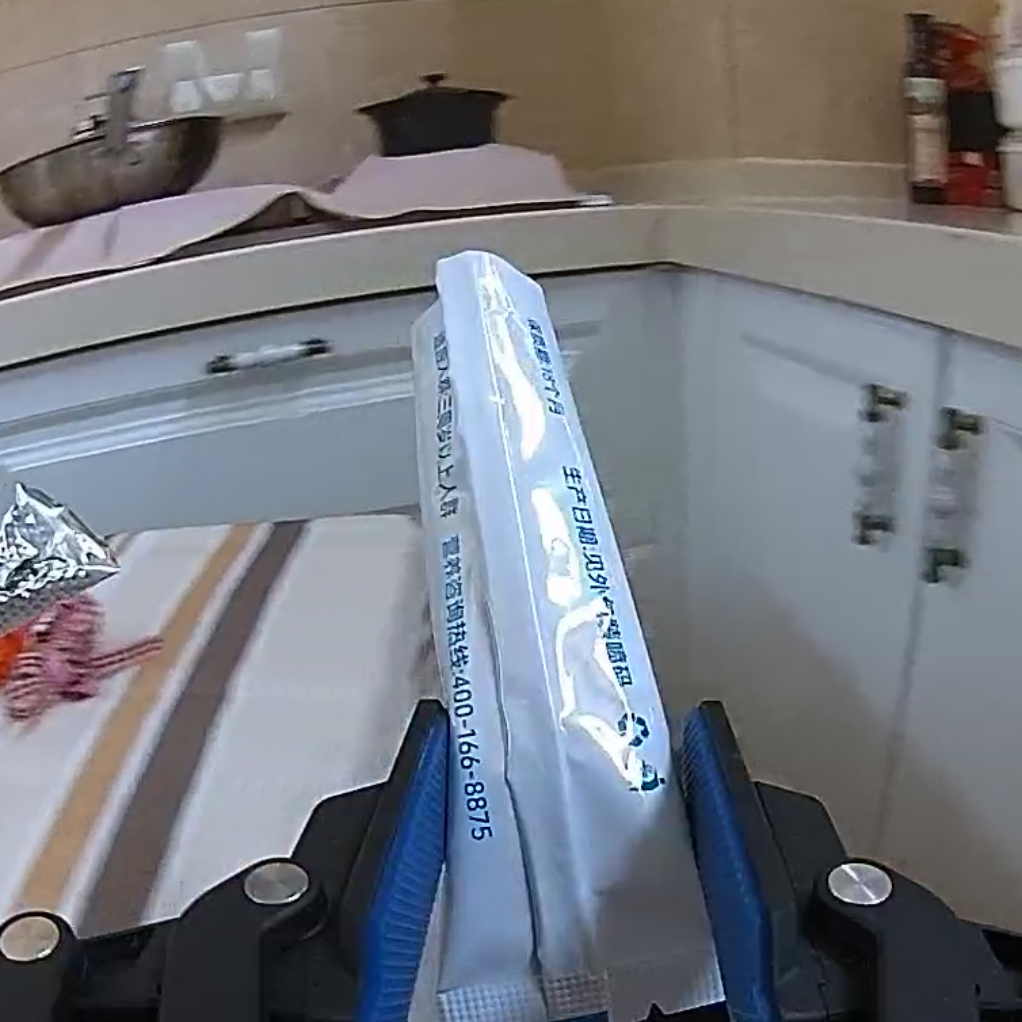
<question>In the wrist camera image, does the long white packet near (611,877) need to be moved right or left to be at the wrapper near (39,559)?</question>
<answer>Left</answer>
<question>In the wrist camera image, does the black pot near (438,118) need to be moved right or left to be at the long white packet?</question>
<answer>Right</answer>
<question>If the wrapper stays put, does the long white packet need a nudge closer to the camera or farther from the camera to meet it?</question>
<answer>Farther</answer>
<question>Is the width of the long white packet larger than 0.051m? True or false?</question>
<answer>False</answer>
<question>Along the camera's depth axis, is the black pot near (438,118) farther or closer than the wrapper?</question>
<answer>Farther</answer>
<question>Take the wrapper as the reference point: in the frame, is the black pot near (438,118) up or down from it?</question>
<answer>Up</answer>
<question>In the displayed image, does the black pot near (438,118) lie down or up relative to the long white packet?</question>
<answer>Up</answer>
